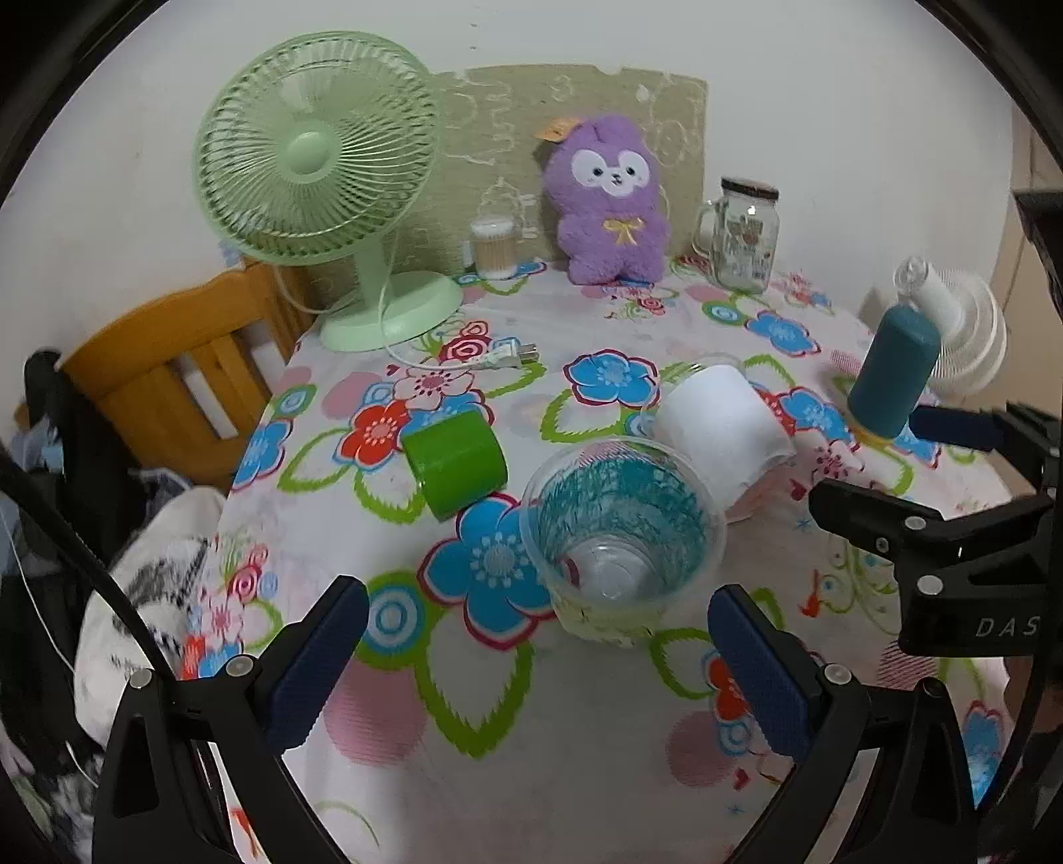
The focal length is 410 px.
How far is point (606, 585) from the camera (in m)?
0.198
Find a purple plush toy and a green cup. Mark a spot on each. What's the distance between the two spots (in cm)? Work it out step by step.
Purple plush toy: pixel (612, 199), depth ≈ 37.4 cm
Green cup: pixel (456, 461), depth ≈ 21.1 cm
Gap in the image plane ≈ 31.5 cm
Depth gap = 37.4 − 21.1 = 16.3 cm
Distance = √(gap in the image plane² + depth gap²) = √(31.5² + 16.3²) = 35.5 cm
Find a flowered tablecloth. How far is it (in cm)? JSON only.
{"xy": [504, 751], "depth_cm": 14.8}
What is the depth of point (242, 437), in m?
0.591
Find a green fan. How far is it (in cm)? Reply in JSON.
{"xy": [319, 173], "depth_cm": 21.6}
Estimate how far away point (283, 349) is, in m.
0.481
